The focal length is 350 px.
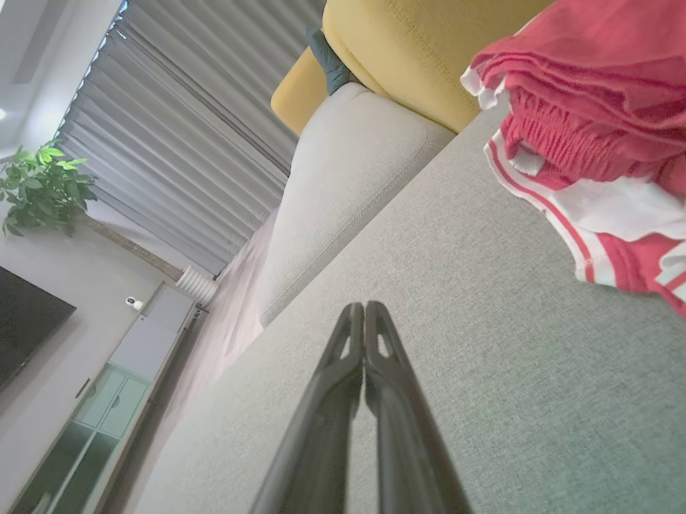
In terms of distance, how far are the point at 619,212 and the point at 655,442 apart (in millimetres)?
110

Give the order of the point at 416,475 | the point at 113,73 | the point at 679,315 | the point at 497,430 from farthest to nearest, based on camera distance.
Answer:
the point at 113,73 → the point at 497,430 → the point at 679,315 → the point at 416,475

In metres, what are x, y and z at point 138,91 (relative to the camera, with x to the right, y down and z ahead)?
(-1.921, -1.556, 3.494)

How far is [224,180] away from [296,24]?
1.626 meters

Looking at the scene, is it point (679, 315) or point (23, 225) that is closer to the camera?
point (679, 315)

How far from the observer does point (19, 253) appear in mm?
2854

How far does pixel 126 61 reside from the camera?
338.1cm

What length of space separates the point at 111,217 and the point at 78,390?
206.2 cm

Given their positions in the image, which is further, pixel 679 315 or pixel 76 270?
pixel 76 270

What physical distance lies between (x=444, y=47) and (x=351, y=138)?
0.507 meters

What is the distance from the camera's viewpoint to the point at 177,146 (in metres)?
3.722

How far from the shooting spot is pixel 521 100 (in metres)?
0.164

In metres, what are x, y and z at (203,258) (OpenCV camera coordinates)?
(-1.667, 0.021, 4.307)

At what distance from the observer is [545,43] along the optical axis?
0.146 m

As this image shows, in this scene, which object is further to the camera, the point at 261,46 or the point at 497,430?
the point at 261,46

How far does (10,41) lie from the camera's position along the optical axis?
9.158 feet

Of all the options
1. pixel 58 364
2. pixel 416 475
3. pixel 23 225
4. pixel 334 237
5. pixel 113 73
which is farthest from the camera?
pixel 113 73

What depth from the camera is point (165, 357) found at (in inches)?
104.70

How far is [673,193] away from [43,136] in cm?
484.2

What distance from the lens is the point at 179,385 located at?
2460 mm

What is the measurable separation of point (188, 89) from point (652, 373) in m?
4.059

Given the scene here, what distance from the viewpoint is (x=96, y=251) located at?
3402 millimetres

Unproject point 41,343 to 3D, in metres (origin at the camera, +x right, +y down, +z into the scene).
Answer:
(-2.049, 0.584, 2.386)
